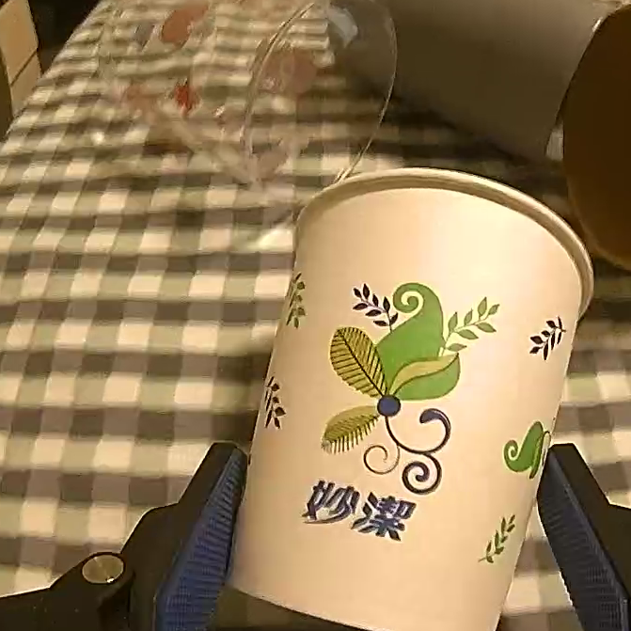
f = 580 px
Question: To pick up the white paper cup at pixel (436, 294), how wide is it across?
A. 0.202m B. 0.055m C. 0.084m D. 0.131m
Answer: B

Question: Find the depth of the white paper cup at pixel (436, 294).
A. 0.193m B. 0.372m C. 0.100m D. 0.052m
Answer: C

